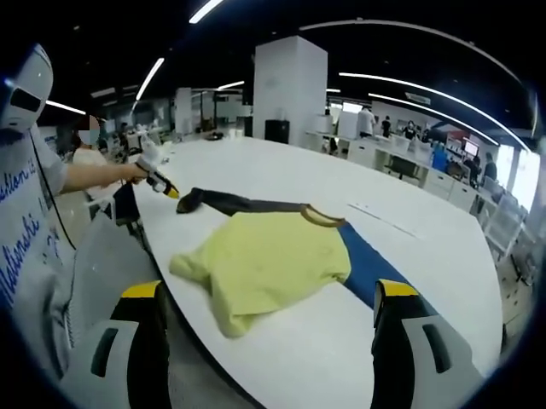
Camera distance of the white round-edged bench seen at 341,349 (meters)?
0.19 m.
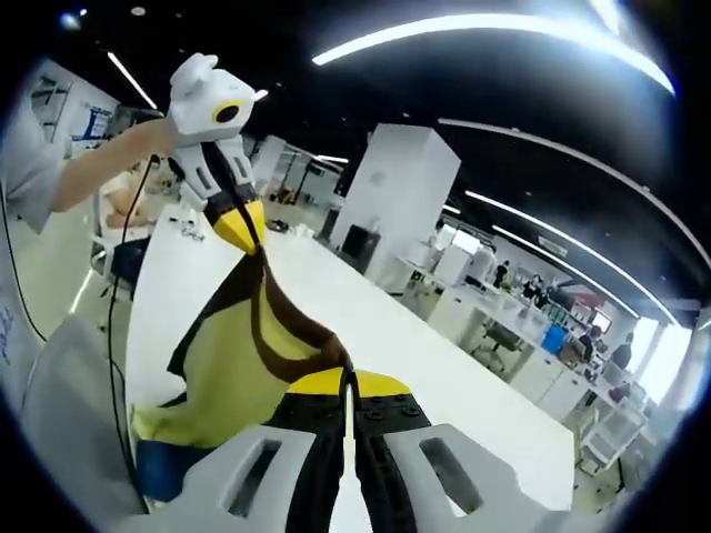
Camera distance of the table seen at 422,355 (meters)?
0.81 m.
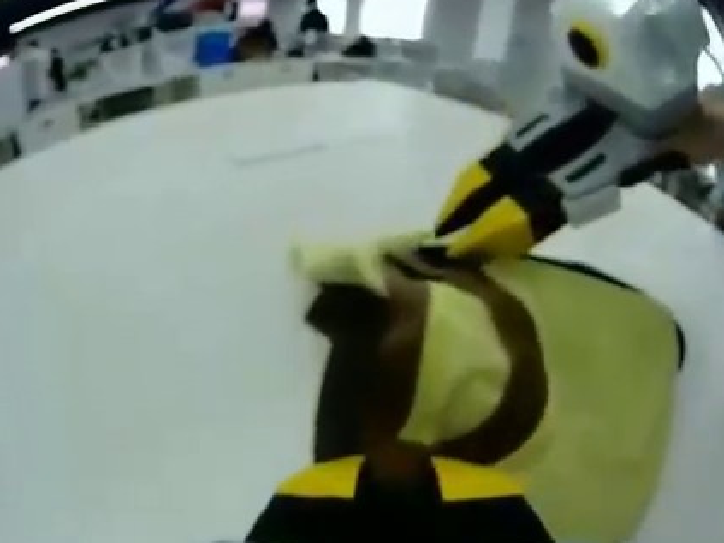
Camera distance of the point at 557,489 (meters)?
0.11 m.
